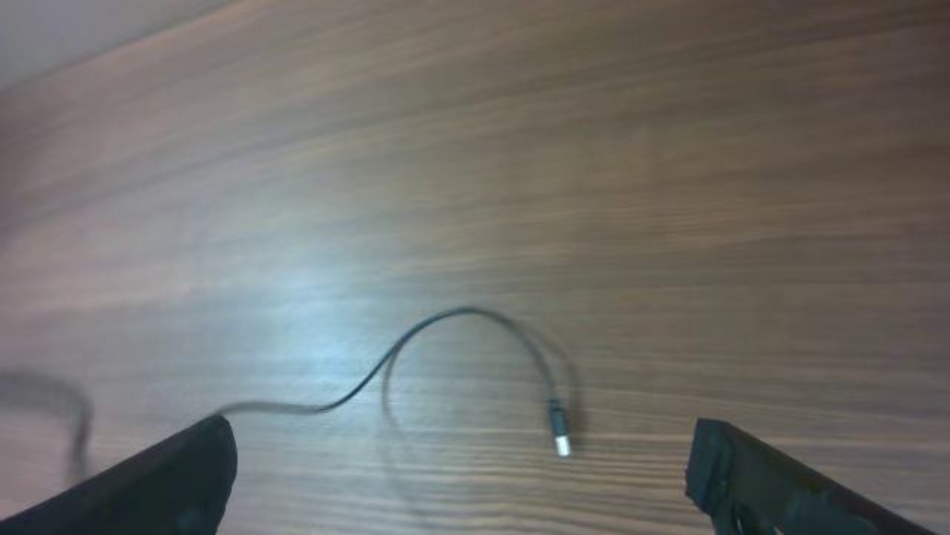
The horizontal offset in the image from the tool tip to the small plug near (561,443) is 59 mm to the right.
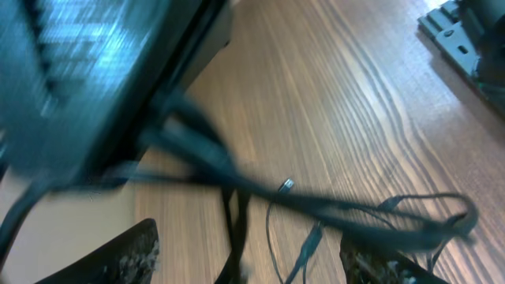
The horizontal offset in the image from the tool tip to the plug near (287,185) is 61 mm to the right.
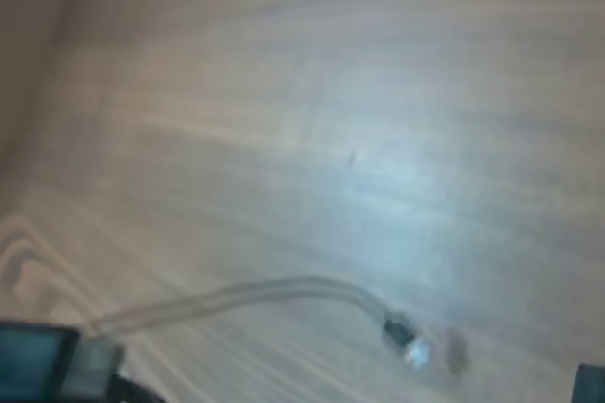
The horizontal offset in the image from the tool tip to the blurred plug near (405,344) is 34 mm to the right.
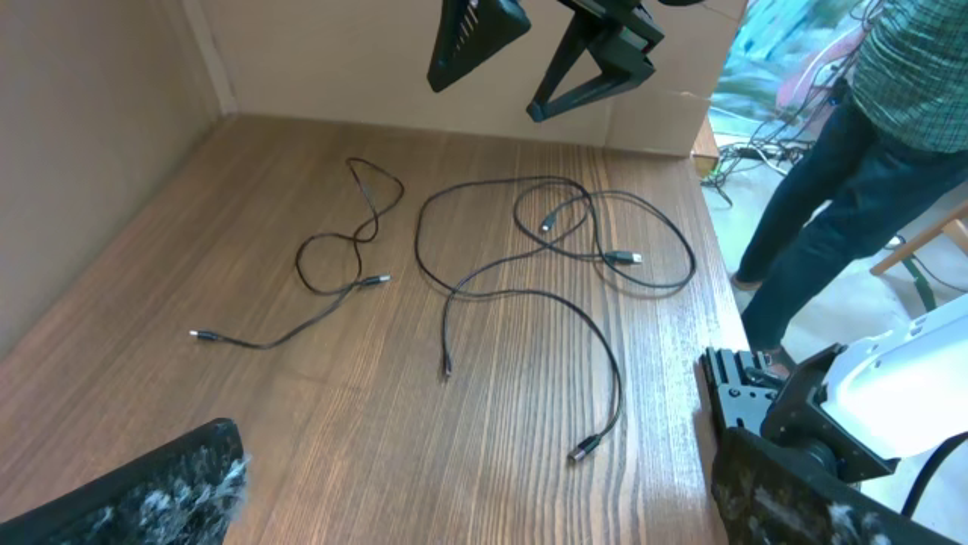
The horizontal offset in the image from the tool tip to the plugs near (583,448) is 91 mm to the right.
